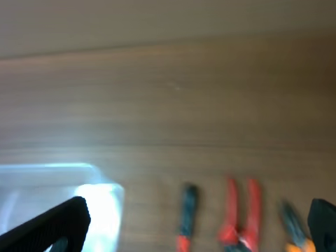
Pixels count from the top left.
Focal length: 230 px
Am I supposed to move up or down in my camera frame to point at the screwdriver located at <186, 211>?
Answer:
down
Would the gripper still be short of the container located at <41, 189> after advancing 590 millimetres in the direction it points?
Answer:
No
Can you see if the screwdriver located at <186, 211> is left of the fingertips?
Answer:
Yes
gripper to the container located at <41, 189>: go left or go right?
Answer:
left
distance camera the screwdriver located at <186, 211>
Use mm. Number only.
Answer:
348
